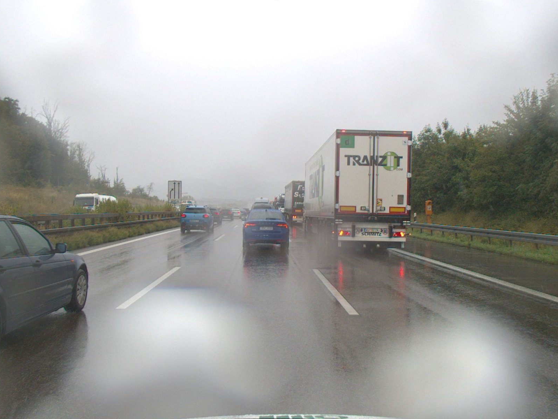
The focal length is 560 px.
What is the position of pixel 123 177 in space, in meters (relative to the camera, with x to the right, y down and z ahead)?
(-14.29, -2.81, 51.71)

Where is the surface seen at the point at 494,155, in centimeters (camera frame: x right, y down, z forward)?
(1209, -286, 3169)

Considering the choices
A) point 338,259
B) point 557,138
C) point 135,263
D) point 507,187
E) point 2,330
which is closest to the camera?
point 2,330

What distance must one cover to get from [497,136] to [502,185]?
3.23 m

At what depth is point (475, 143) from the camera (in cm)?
3656

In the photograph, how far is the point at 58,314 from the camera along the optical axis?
757 centimetres

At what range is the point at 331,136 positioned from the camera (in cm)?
1897

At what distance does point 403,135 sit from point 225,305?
1204cm

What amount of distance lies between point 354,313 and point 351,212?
35.6 feet

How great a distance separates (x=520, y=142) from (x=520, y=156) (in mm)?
739

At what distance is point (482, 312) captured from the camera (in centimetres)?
849

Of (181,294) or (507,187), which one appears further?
(181,294)

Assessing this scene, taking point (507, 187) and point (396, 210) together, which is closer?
point (396, 210)

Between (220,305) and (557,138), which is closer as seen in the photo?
(220,305)

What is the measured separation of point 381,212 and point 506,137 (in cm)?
1691

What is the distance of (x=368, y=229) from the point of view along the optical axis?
1906cm

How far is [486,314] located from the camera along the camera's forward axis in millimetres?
8450

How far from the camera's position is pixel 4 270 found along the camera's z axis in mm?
5825

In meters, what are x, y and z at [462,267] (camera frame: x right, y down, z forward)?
(4.86, 1.48, 14.98)

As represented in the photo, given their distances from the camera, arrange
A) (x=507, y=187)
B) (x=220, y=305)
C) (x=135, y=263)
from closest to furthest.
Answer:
(x=220, y=305) < (x=507, y=187) < (x=135, y=263)

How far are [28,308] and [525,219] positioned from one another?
26.7 meters

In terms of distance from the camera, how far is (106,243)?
24.0 metres

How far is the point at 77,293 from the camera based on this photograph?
7.98m
